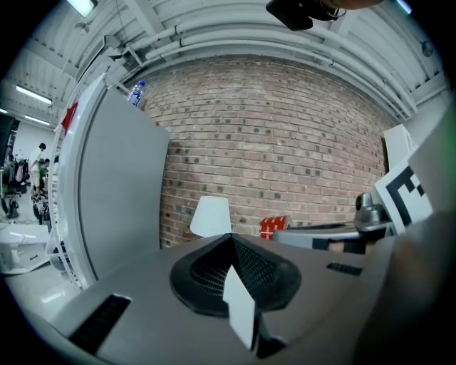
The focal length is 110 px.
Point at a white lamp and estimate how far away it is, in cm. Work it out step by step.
Pixel: (211, 217)
Edges: (193, 217), (229, 214)
Size in pixels = √((229 - 193)² + (217 - 214)²) = 36 px
Physical size ≈ 17.1 cm
Depth = focal length · physical size / size in pixels = 110 · 17.1 / 36 = 52.3 cm
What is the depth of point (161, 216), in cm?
71.2
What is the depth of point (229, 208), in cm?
66.5
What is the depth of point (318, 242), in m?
0.077
